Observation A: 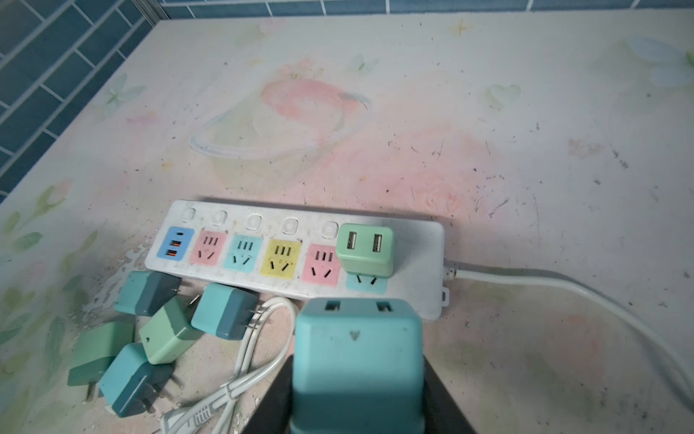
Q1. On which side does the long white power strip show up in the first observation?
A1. Left

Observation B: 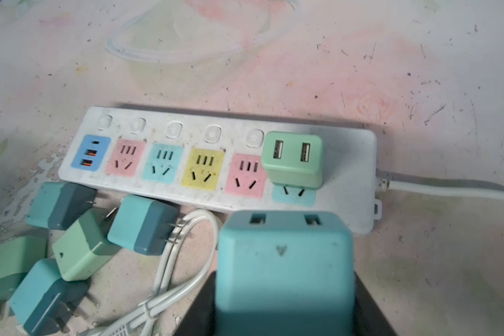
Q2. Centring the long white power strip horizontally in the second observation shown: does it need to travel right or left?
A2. Right

